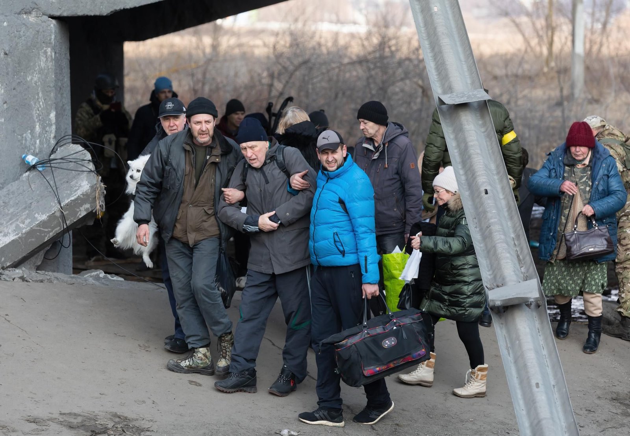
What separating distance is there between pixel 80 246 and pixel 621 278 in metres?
9.78

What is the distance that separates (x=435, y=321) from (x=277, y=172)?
163 centimetres

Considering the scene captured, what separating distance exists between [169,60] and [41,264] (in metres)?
37.4

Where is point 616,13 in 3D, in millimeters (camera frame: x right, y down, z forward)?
(10863, -7334, 53562)

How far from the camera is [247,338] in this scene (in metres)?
10.1

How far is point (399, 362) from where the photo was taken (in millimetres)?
8773

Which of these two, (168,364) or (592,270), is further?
(592,270)

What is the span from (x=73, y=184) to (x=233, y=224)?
3.66m

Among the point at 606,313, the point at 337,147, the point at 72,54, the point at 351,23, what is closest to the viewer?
the point at 337,147

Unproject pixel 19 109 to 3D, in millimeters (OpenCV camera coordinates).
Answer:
(-2670, -979, 13430)

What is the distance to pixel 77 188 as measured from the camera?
43.9 ft

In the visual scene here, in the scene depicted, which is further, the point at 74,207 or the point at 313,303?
the point at 74,207

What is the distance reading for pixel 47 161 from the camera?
44.5 ft

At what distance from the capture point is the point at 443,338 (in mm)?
13195

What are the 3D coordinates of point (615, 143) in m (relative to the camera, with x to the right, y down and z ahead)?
(2.65, -0.65, 13.12)

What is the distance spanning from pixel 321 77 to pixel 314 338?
1032 inches

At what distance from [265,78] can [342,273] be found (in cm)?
3077

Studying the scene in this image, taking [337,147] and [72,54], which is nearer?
[337,147]

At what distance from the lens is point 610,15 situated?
52719 millimetres

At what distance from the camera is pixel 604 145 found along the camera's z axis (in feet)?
42.9

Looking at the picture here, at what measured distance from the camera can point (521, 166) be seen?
13.0 metres

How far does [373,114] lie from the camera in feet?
37.1

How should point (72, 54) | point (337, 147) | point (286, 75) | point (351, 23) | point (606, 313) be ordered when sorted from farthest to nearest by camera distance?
point (351, 23), point (286, 75), point (72, 54), point (606, 313), point (337, 147)
